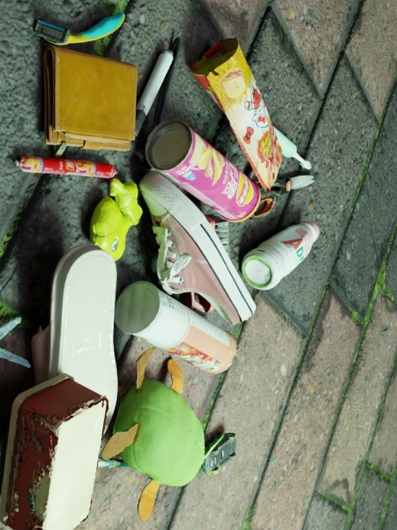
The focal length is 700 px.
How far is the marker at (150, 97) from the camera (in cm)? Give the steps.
Opposite edges: (171, 51), (134, 132)
Physical size across the view: about 11.3 cm
Apparent size = sqrt((171 - 134)^2 + (132 - 51)^2) = 89 px
Depth = focal length * physical size / apparent size = 700 * 11.3 / 89 = 88.9 cm
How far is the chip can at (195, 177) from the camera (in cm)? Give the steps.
Opposite edges: (152, 130), (252, 215)
Physical size across the view: about 17.9 cm
Apparent size = sqrt((252 - 152)^2 + (215 - 130)^2) = 131 px
Depth = focal length * physical size / apparent size = 700 * 17.9 / 131 = 95.6 cm
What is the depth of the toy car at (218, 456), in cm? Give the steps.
Opposite edges: (201, 467), (236, 437)
Physical size across the view: about 7.3 cm
Apparent size = sqrt((236 - 201)^2 + (467 - 437)^2) = 46 px
Depth = focal length * physical size / apparent size = 700 * 7.3 / 46 = 111.1 cm
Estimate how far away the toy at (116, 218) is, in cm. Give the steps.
Opposite edges: (134, 182), (100, 248)
Physical size across the view: about 9.1 cm
Apparent size = sqrt((134 - 100)^2 + (248 - 182)^2) = 74 px
Depth = focal length * physical size / apparent size = 700 * 9.1 / 74 = 86.1 cm
